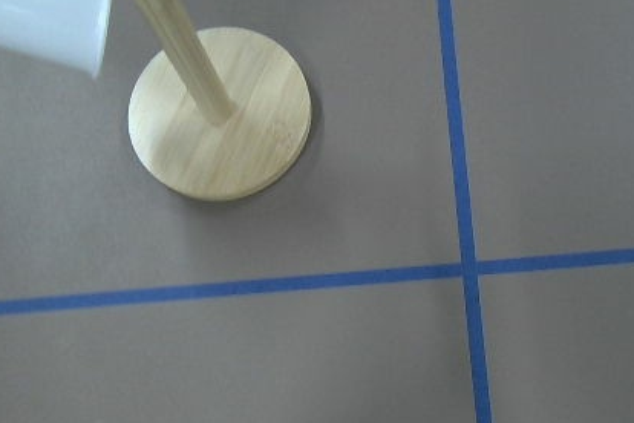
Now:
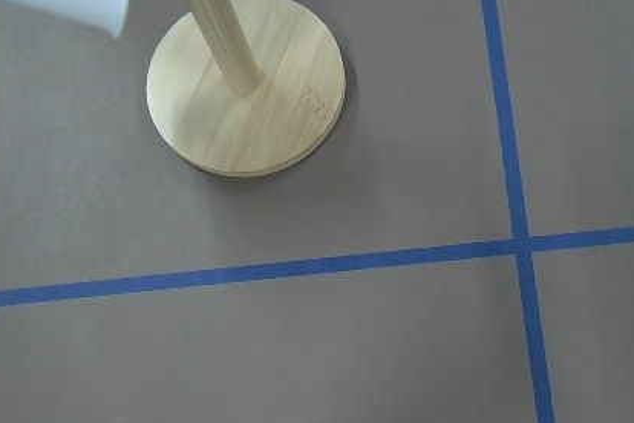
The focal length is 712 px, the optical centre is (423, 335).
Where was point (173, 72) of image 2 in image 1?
[152, 103]
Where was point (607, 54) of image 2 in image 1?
[555, 91]
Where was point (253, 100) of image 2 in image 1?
[225, 129]
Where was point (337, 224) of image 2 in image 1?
[300, 246]
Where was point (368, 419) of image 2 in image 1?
out of view
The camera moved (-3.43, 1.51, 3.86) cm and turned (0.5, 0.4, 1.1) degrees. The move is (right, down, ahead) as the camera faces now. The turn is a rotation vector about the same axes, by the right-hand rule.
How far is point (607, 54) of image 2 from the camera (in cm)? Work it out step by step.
In image 1: (555, 91)
Lens distortion: small
With the camera's turn undone = (555, 91) rotated by (-0.5, -0.4, -1.1) degrees = (545, 96)
Parallax in x = 545 − 607 = -62 px
Pixels from centre = 545 − 423 = 122 px
Depth = (focal length × move right − pixels from centre × move ahead) ÷ parallax = (712 × (-3.43) − 122 × 3.86) ÷ (-62) = (-2442.16 − 470.92) ÷ (-62) = -2913.08 ÷ (-62) = 47.0 cm
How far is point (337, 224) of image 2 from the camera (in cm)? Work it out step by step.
In image 1: (300, 246)
Lens distortion: small
With the camera's turn undone = (300, 246) rotated by (-0.5, -0.4, -1.1) degrees = (293, 255)
Parallax in x = 293 − 337 = -44 px
Pixels from centre = 293 − 423 = -130 px
Depth = (focal length × move right − pixels from centre × move ahead) ÷ parallax = (712 × (-3.43) − (-130) × 3.86) ÷ (-44) = (-2442.16 − (-501.8)) ÷ (-44) = -1940.36 ÷ (-44) = 44.1 cm
